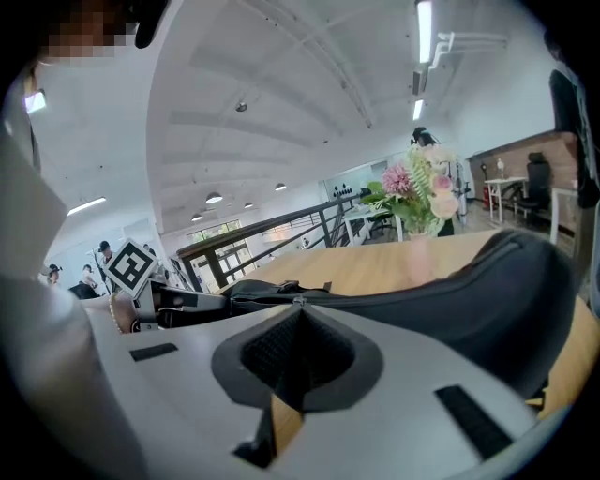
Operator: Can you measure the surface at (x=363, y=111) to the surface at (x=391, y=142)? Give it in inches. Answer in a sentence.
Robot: The vector from the surface at (x=363, y=111) to the surface at (x=391, y=142) has a length of 66.1 in.
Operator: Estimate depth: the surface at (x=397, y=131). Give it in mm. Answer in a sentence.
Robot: The surface at (x=397, y=131) lies at roughly 3684 mm from the camera.
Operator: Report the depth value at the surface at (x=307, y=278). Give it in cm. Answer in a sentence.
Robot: Looking through the camera, the surface at (x=307, y=278) is about 52.2 cm away.
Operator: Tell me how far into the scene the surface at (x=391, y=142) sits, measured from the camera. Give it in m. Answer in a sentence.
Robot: The camera is separated from the surface at (x=391, y=142) by 3.986 m.
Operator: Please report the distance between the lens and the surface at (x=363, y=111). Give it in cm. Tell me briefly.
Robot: The depth of the surface at (x=363, y=111) is 311.1 cm.
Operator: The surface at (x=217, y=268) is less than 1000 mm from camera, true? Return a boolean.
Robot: True
